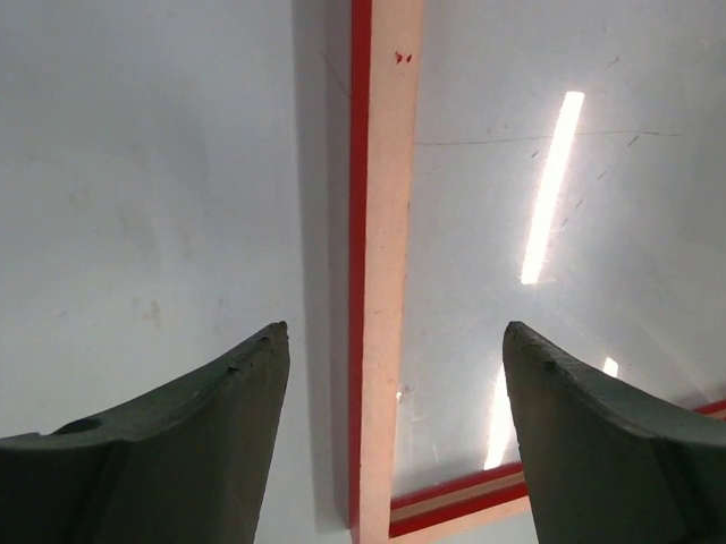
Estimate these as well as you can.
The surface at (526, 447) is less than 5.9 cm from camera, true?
No
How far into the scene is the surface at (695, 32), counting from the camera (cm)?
18.7 cm
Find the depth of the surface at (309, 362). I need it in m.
0.209 m
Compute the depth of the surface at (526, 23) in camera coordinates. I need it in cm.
16.7 cm
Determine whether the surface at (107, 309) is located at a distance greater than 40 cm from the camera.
No
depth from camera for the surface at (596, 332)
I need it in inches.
10.1 in
